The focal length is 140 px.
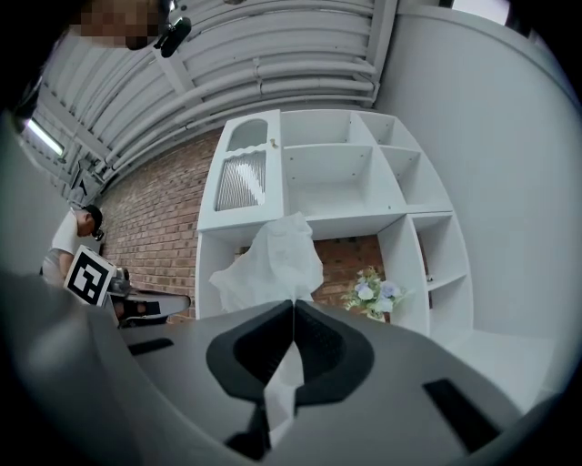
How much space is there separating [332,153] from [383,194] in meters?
0.265

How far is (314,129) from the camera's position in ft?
2.177

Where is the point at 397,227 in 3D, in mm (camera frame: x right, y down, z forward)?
(375, -17, 429)

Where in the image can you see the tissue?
(273, 258)

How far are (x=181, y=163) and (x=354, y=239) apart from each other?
1524 millimetres

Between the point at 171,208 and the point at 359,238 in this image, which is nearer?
the point at 359,238

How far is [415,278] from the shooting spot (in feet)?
1.125

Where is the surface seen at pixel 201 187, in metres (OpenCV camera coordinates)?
(-0.663, -0.327, 0.846)

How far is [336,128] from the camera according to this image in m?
0.658

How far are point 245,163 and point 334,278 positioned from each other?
62.2 centimetres

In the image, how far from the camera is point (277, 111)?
561mm

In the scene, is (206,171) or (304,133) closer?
(304,133)

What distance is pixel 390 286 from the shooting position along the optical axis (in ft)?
1.170

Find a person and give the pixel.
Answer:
(72, 239)

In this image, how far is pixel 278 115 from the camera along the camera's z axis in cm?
54.8

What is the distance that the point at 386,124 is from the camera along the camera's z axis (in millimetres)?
592

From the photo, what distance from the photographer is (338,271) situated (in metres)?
0.620

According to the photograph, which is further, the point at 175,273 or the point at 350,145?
the point at 175,273

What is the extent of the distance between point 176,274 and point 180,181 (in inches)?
29.01
